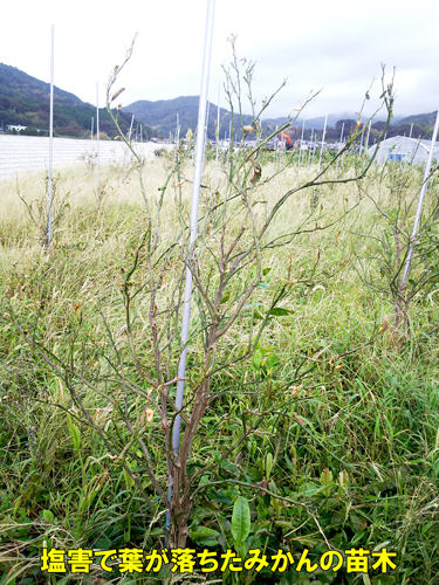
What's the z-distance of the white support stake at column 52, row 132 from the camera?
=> about 4.69 m
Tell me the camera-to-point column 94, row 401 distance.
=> about 2.61 m
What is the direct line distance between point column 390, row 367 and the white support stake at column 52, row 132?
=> about 3.74 m
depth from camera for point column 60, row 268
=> about 3.80 m
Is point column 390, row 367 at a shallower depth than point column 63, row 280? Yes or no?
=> yes
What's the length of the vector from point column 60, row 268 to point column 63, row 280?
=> about 0.14 m
